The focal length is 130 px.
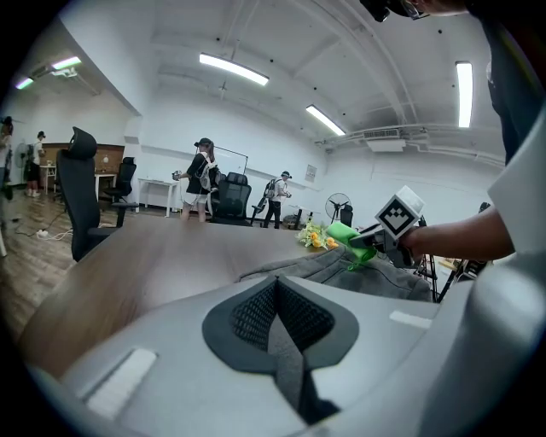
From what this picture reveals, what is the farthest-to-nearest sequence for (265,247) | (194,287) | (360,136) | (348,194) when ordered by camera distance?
(348,194), (360,136), (265,247), (194,287)

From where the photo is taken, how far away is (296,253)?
19.66 inches

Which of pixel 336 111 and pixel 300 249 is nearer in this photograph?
pixel 300 249

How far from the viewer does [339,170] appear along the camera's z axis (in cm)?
391.5

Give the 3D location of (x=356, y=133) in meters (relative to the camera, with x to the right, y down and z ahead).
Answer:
(2.098, -2.101, 2.667)

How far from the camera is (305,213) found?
4317 mm

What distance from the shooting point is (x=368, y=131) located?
2294mm

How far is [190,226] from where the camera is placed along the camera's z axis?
0.484 meters

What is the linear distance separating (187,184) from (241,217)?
183.8cm

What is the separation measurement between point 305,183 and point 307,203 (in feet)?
2.364

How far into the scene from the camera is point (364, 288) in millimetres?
247

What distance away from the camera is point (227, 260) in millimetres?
337

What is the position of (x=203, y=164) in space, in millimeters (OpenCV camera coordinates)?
(-938, -668, 1506)

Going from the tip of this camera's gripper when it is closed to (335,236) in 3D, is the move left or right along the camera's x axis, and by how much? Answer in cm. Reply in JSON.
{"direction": "right", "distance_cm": 16.6}

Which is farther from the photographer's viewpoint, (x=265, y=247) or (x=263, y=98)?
(x=263, y=98)

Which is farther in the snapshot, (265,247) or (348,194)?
(348,194)

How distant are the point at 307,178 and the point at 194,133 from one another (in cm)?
349.0

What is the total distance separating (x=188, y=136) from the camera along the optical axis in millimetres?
2309

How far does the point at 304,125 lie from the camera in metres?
3.250

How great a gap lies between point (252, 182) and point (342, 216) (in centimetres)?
250.0

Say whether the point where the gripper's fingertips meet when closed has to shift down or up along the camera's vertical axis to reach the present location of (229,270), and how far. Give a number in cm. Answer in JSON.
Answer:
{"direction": "down", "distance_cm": 8.6}

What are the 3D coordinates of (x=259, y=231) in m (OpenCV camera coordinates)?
(-0.077, 0.086, 0.652)

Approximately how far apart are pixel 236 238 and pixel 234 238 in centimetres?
1.1

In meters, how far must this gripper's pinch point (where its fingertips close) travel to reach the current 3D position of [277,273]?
0.151

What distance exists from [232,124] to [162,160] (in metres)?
1.846

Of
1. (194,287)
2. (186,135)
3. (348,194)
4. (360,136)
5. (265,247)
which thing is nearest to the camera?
(194,287)

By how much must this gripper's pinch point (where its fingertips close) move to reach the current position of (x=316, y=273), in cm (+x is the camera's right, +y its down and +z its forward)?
(9.0, 8.7, 17.3)
